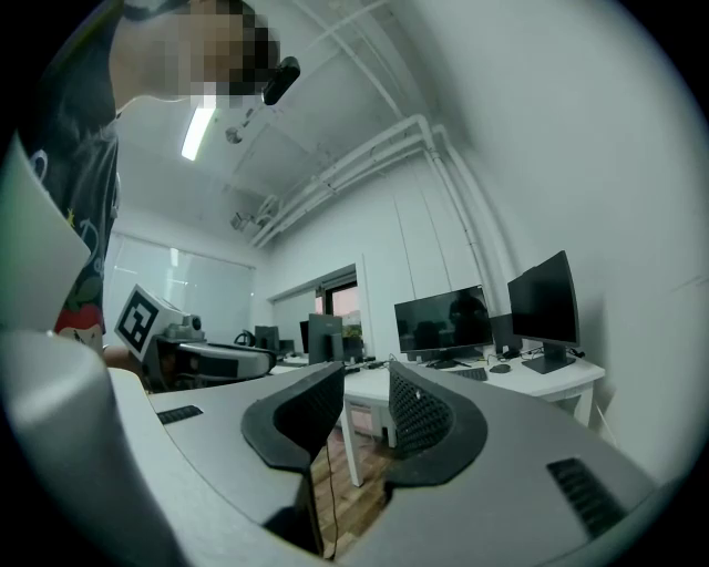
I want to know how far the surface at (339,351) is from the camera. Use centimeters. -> 115.4 cm.
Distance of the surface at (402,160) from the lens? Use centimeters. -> 172.7 cm.
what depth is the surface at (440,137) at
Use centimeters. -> 134.6 cm.
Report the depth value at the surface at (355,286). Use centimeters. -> 212.3 cm.
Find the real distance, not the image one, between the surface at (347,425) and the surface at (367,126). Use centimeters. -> 312.8 cm.
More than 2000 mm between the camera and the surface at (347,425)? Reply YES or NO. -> NO.
